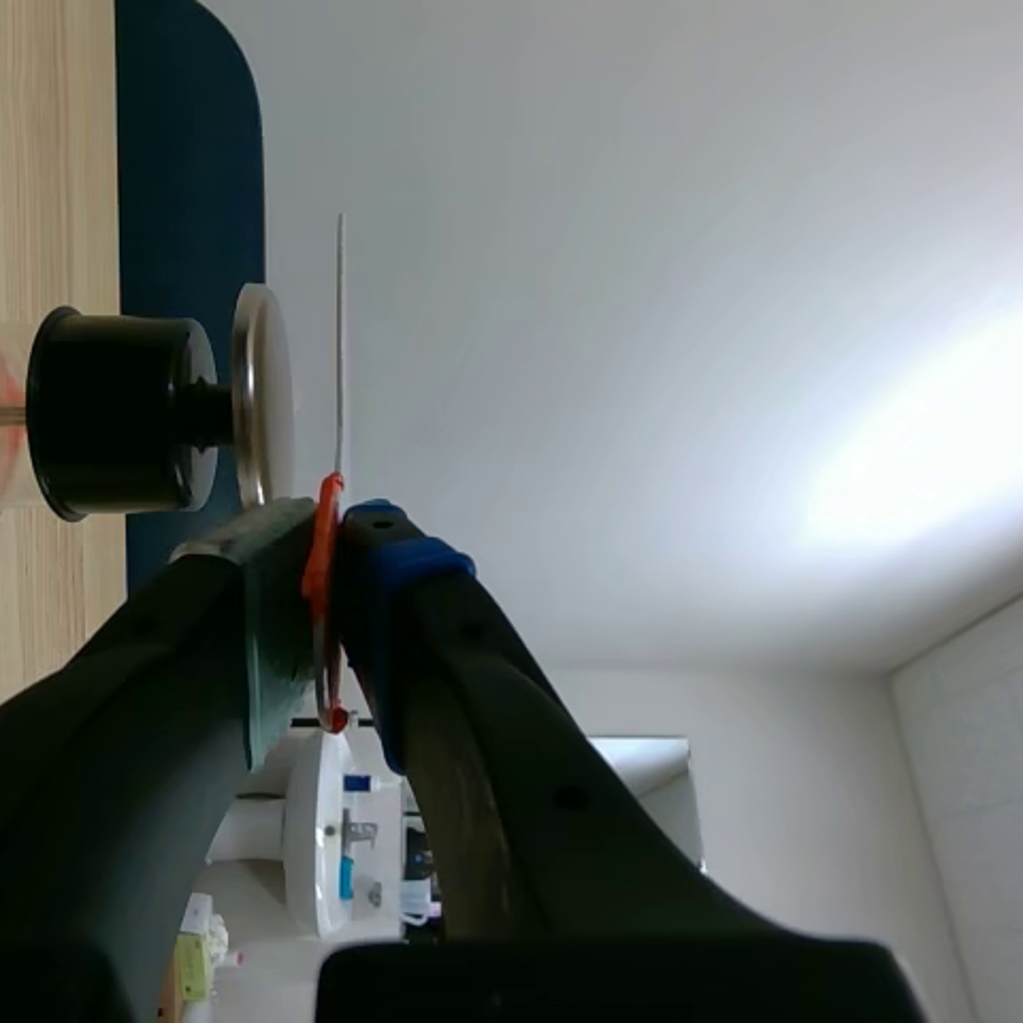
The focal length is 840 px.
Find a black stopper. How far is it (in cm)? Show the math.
Pixel: (126, 403)
Endpoints: (128, 318), (128, 510)
Span in the image = 510 - 318 = 192 px
True span ≈ 3.4 cm
Depth = focal length × true span / span in the image = 840 × 3.4 / 192 = 14.9 cm
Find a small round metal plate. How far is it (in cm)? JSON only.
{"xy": [263, 393], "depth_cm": 13.6}
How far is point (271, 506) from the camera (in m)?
0.134
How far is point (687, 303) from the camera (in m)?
1.226
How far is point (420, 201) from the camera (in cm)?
107.7
